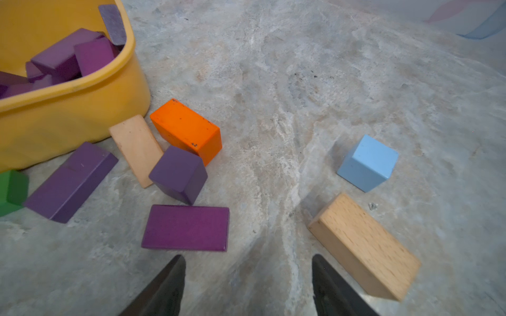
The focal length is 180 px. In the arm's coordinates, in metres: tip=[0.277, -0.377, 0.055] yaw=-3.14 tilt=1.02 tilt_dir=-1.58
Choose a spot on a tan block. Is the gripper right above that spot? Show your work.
Tan block: at (361, 243)
Where the gripper would land: (248, 265)
Error right in the image: about 0.072 m
Error up in the image: about 0.010 m
Image right, in the arm's axes = (cos(yaw), sin(yaw)) = (cos(-3.14), sin(-3.14)) = (-1.000, -0.002)
Image up, in the arm's axes = (-sin(yaw), cos(yaw)) = (0.002, -1.000)
Move = error right * image right + error up * image up = 0.072 * (-1.000, -0.002) + 0.010 * (0.002, -1.000) = (-0.072, -0.010) m
Target = tip + move = (0.277, -0.377) + (-0.072, -0.010) = (0.205, -0.387) m
Length of the move = sqrt((-0.072)^2 + (-0.010)^2) = 0.073 m
Lined up (within 0.02 m)? 0.073 >= 0.02, so no
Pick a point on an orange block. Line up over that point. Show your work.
Orange block: at (188, 128)
Where the gripper would land: (248, 265)
Error right in the image: about -0.052 m
Error up in the image: about 0.094 m
Image right, in the arm's axes = (cos(yaw), sin(yaw)) = (cos(-3.14), sin(-3.14)) = (-1.000, -0.002)
Image up, in the arm's axes = (-sin(yaw), cos(yaw)) = (0.002, -1.000)
Move = error right * image right + error up * image up = -0.052 * (-1.000, -0.002) + 0.094 * (0.002, -1.000) = (0.052, -0.094) m
Target = tip + move = (0.277, -0.377) + (0.052, -0.094) = (0.329, -0.471) m
Length of the move = sqrt(0.052^2 + (-0.094)^2) = 0.107 m
Lined up already (within 0.02 m)? 0.107 >= 0.02, so no
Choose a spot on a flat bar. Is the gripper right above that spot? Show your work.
Flat bar: at (185, 228)
Where the gripper would land: (248, 265)
Error right in the image: about -0.046 m
Error up in the image: about 0.021 m
Image right, in the arm's axes = (cos(yaw), sin(yaw)) = (cos(-3.14), sin(-3.14)) = (-1.000, -0.002)
Image up, in the arm's axes = (-sin(yaw), cos(yaw)) = (0.002, -1.000)
Move = error right * image right + error up * image up = -0.046 * (-1.000, -0.002) + 0.021 * (0.002, -1.000) = (0.046, -0.021) m
Target = tip + move = (0.277, -0.377) + (0.046, -0.021) = (0.323, -0.398) m
Length of the move = sqrt(0.046^2 + (-0.021)^2) = 0.051 m
Lined up (within 0.02 m)? 0.051 >= 0.02, so no
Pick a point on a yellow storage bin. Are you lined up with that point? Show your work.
Yellow storage bin: at (68, 115)
Where the gripper would land: (248, 265)
Error right in the image: about -0.140 m
Error up in the image: about 0.091 m
Image right, in the arm's axes = (cos(yaw), sin(yaw)) = (cos(-3.14), sin(-3.14)) = (-1.000, -0.002)
Image up, in the arm's axes = (-sin(yaw), cos(yaw)) = (0.002, -1.000)
Move = error right * image right + error up * image up = -0.140 * (-1.000, -0.002) + 0.091 * (0.002, -1.000) = (0.140, -0.091) m
Target = tip + move = (0.277, -0.377) + (0.140, -0.091) = (0.417, -0.468) m
Length of the move = sqrt(0.140^2 + (-0.091)^2) = 0.167 m
Lined up (within 0.02 m)? 0.167 >= 0.02, so no
